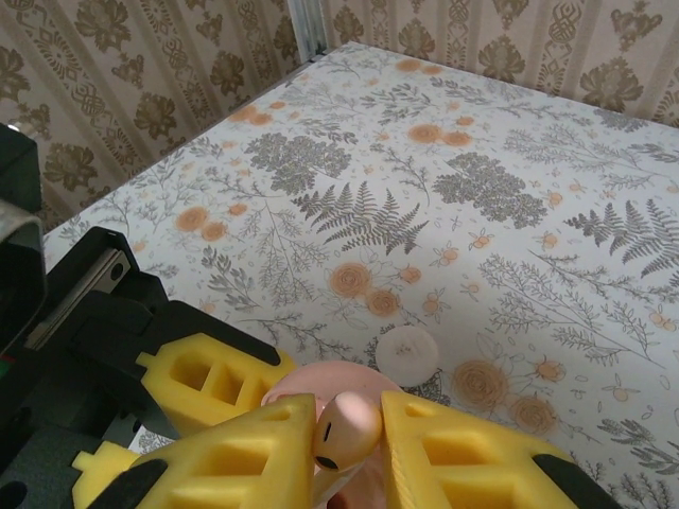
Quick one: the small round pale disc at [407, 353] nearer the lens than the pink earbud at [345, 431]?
No.
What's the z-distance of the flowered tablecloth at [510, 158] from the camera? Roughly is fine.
The flowered tablecloth at [510, 158] has a depth from the camera of 47 cm.
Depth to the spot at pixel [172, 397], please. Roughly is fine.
The estimated depth of the spot at pixel [172, 397] from the camera is 11 cm.
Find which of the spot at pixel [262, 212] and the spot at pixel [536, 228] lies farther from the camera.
Comparing the spot at pixel [536, 228] and the spot at pixel [262, 212], the more distant object is the spot at pixel [262, 212].
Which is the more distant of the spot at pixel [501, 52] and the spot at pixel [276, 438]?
Between the spot at pixel [501, 52] and the spot at pixel [276, 438], the greater distance from the camera belongs to the spot at pixel [501, 52].
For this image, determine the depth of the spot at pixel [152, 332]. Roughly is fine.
Looking through the camera, the spot at pixel [152, 332] is about 12 cm away.
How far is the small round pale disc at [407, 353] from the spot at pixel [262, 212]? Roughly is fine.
The spot at pixel [262, 212] lies at a distance from the small round pale disc at [407, 353] of about 25 cm.
